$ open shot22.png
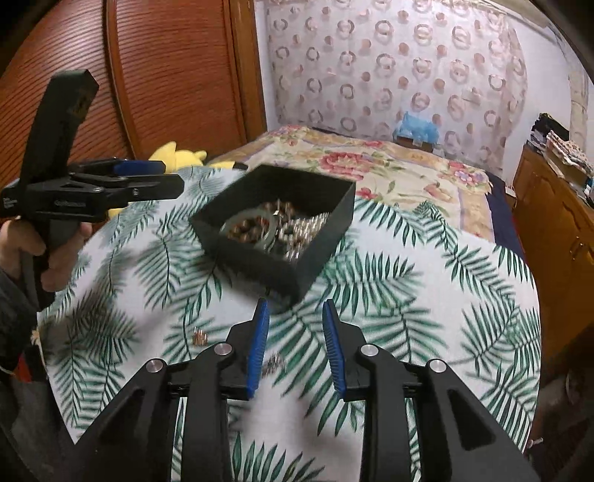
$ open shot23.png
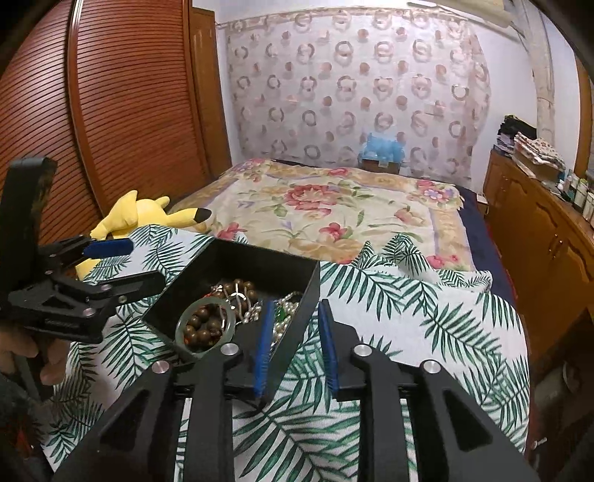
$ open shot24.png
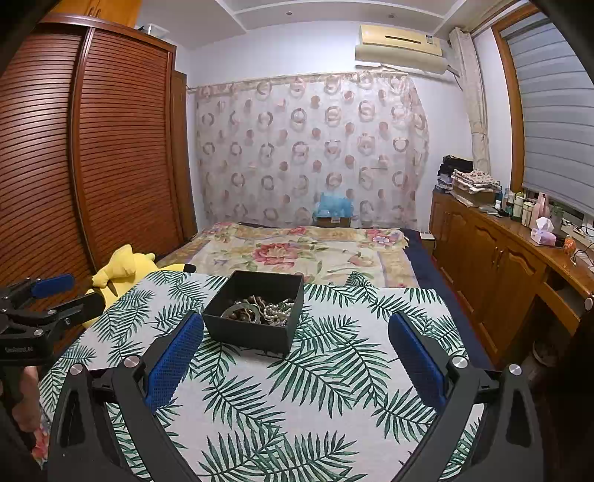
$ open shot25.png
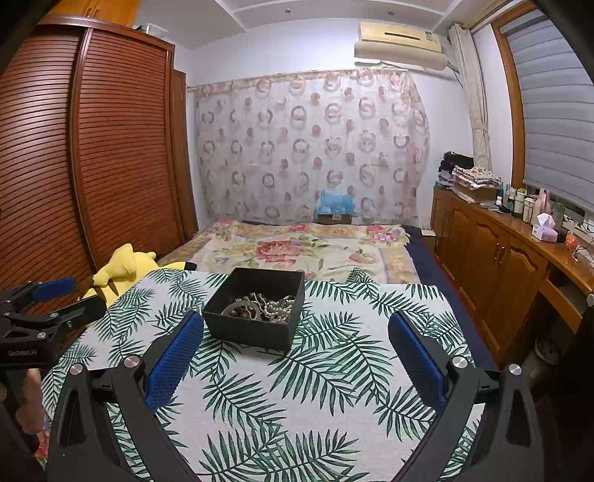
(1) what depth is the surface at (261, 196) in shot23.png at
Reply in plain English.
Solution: The distance between the lens and the surface at (261, 196) in shot23.png is 1112 mm.
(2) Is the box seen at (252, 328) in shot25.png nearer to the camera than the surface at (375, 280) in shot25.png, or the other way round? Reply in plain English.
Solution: Of the surface at (375, 280) in shot25.png and the box seen at (252, 328) in shot25.png, nearest the camera position is the box seen at (252, 328) in shot25.png.
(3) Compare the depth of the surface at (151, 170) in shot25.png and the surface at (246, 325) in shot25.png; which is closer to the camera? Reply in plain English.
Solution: Depth-wise, of the surface at (151, 170) in shot25.png and the surface at (246, 325) in shot25.png, the nearer is the surface at (246, 325) in shot25.png.
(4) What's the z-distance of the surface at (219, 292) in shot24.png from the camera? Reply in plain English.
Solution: From the lens, the surface at (219, 292) in shot24.png is about 353 mm away.
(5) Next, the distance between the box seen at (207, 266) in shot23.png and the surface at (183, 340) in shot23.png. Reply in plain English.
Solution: The direct distance between the box seen at (207, 266) in shot23.png and the surface at (183, 340) in shot23.png works out to 89 mm.
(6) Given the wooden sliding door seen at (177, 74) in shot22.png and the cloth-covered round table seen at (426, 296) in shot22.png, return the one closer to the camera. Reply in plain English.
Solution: Of the wooden sliding door seen at (177, 74) in shot22.png and the cloth-covered round table seen at (426, 296) in shot22.png, the one in front from the camera's view is the cloth-covered round table.
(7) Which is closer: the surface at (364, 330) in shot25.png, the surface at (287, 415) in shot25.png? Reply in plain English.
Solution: Looking at the surface at (364, 330) in shot25.png and the surface at (287, 415) in shot25.png, the camera sits closer to the surface at (287, 415) in shot25.png.
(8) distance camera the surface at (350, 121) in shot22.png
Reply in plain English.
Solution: The surface at (350, 121) in shot22.png sits 1805 mm from the camera.
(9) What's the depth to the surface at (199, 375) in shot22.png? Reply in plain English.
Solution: From the lens, the surface at (199, 375) in shot22.png is about 62 mm away.
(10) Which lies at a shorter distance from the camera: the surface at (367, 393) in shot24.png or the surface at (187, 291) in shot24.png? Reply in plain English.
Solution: The nearer to the camera, of the surface at (367, 393) in shot24.png and the surface at (187, 291) in shot24.png, is the surface at (367, 393) in shot24.png.
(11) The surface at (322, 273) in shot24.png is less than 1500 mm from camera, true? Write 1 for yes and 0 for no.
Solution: 1
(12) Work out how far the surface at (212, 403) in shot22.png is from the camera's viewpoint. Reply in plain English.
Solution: The depth of the surface at (212, 403) in shot22.png is 52 mm.
